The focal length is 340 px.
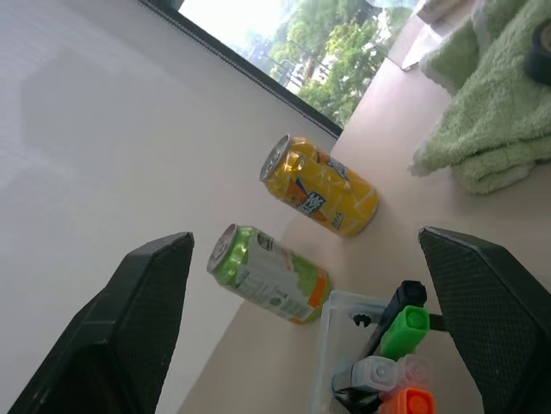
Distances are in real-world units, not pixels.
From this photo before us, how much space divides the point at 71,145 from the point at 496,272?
1.979 ft

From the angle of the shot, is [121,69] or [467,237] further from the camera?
[121,69]

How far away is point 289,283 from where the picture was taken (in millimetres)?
285

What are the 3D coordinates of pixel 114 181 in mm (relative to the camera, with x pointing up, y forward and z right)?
(44, 549, -263)

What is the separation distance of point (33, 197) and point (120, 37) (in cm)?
31.3

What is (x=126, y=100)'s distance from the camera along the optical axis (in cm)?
58.4

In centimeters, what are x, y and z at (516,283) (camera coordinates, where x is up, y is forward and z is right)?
(-1.4, 6.6, 4.7)

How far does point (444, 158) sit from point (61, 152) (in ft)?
1.772

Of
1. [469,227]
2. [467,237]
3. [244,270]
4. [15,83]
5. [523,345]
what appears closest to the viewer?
[523,345]

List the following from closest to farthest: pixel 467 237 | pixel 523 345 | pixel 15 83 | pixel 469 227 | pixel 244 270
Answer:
pixel 523 345 → pixel 467 237 → pixel 469 227 → pixel 244 270 → pixel 15 83

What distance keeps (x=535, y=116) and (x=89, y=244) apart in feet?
1.851

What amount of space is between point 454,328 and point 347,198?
0.230 meters

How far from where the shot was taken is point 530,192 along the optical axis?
0.611 ft

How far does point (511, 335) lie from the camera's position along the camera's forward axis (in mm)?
64

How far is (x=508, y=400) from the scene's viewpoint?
2.59 inches

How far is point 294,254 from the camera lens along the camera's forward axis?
29.8 cm

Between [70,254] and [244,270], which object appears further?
[70,254]

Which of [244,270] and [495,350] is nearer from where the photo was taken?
[495,350]

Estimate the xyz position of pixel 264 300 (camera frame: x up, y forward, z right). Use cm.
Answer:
(-7.8, 29.2, -1.0)

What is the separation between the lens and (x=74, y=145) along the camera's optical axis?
21.06 inches

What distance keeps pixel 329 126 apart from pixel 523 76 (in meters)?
0.583

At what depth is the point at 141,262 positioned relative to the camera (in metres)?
0.073

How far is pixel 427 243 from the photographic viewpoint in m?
0.100
